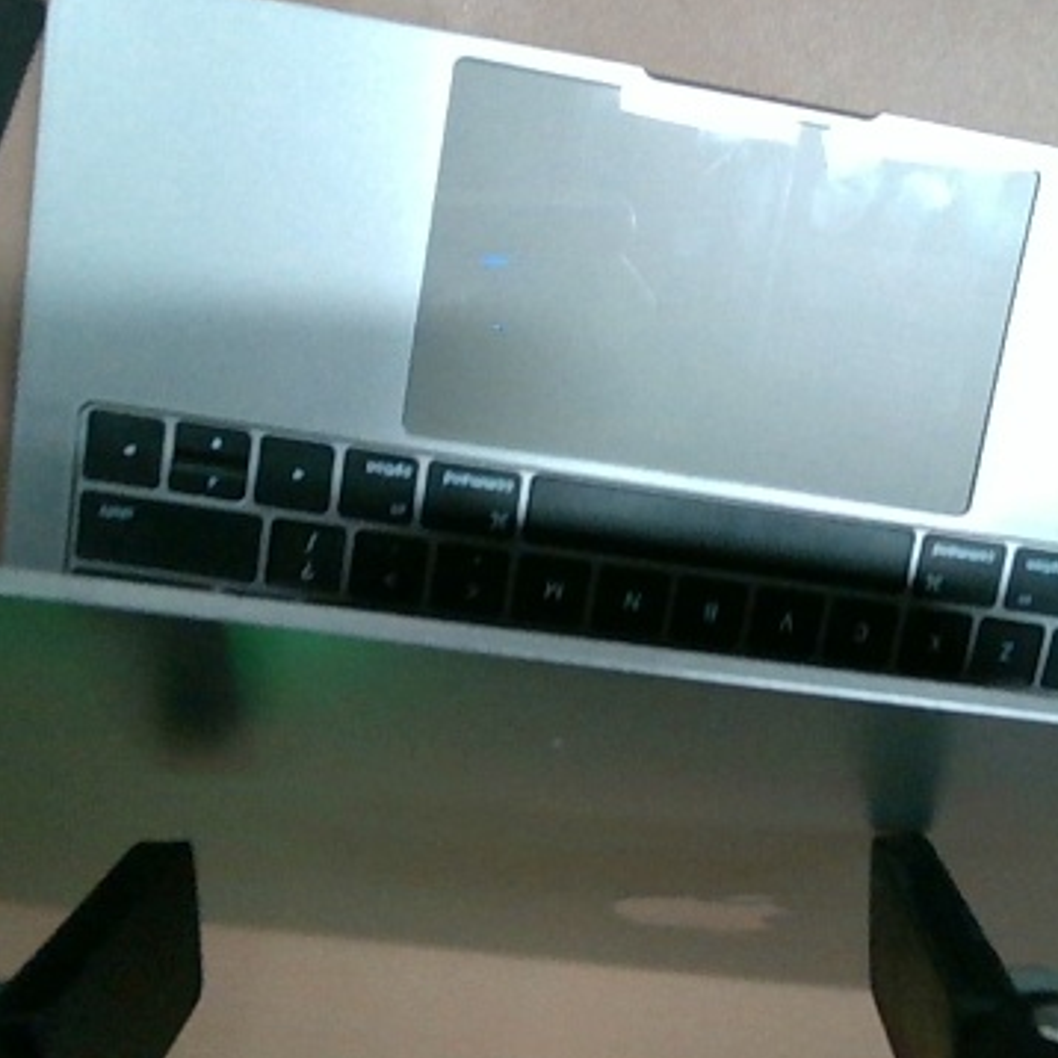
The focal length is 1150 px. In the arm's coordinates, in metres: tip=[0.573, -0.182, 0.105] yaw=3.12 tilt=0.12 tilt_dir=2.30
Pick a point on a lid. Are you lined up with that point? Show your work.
Lid: at (545, 805)
Going straight down, the gripper lands at: (539, 840)
Offset right in the picture ≈ 0.001 m
Offset up in the picture ≈ 0.014 m
Picture right, in the arm's axes = (cos(yaw), sin(yaw)) = (cos(3.12), sin(3.12)) = (-1.000, 0.022)
Picture up, in the arm's axes = (-sin(yaw), cos(yaw)) = (-0.022, -1.000)
Move = offset right × picture right + offset up × picture up = 0.001 × (-1.000, 0.022) + 0.014 × (-0.022, -1.000) = (-0.001, -0.014) m
Goal = tip + move = (0.573, -0.182) + (-0.001, -0.014) = (0.572, -0.196) m
Distance to move = √((-0.001)² + (-0.014)²) = 0.014 m
Lined up (within 0.02 m)? 0.014 < 0.02, so yes
